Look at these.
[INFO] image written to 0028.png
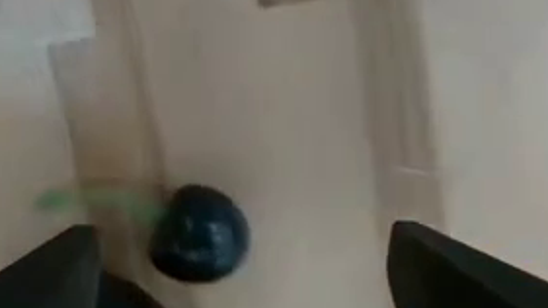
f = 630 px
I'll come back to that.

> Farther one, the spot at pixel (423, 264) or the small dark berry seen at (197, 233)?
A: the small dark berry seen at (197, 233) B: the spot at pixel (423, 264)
A
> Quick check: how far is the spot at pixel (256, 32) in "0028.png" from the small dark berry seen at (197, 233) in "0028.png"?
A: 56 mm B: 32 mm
A
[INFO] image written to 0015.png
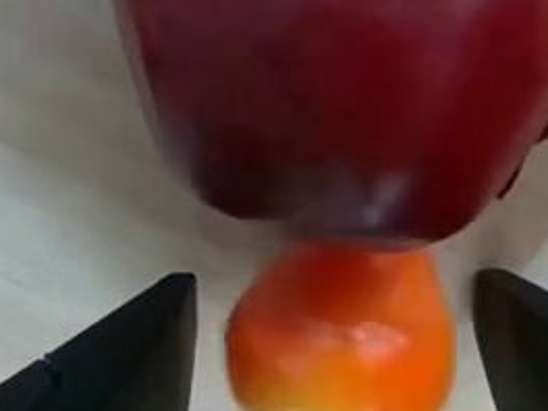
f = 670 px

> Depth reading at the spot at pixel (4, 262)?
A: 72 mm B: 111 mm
B
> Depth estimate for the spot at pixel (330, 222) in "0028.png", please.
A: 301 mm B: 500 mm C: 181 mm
C
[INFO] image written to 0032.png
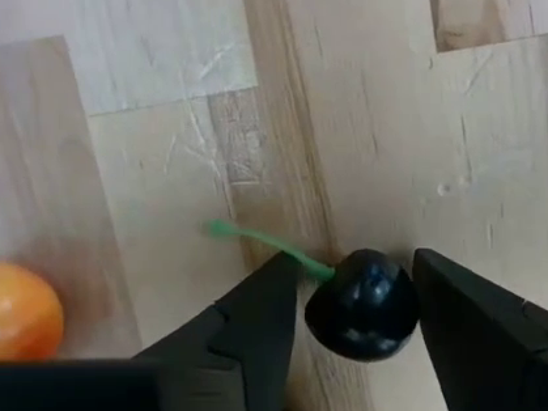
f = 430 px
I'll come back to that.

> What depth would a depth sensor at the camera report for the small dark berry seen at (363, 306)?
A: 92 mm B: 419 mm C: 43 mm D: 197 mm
A
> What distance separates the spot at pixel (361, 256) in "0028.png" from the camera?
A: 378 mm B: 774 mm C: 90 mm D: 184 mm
D
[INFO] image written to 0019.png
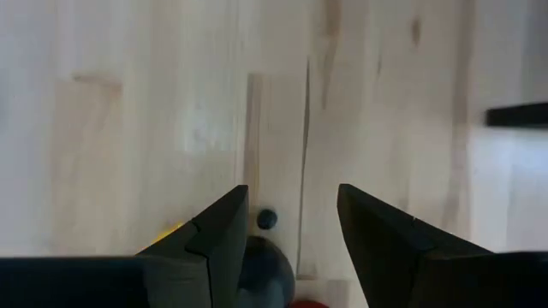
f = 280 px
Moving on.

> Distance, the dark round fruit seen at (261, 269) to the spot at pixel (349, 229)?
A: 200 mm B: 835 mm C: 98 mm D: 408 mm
C
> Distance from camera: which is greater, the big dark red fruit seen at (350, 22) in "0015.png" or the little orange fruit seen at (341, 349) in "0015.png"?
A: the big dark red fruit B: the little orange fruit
B
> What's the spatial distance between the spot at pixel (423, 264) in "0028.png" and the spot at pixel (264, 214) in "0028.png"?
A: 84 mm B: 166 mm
A
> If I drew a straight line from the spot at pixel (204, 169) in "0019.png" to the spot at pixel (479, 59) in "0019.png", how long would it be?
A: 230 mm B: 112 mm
A
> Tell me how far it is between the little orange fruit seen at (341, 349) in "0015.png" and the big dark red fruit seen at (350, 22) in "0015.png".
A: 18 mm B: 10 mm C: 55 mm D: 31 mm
C
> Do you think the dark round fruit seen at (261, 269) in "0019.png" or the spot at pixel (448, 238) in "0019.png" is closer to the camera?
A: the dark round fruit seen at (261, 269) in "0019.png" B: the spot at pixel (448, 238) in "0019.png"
B
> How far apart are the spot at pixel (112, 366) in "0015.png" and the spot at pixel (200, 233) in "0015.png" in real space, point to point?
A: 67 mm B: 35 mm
B
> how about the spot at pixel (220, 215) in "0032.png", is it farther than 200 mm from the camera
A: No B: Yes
A
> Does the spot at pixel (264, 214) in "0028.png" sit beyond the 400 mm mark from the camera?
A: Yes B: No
B
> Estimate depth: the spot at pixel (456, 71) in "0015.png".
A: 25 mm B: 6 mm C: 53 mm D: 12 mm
C
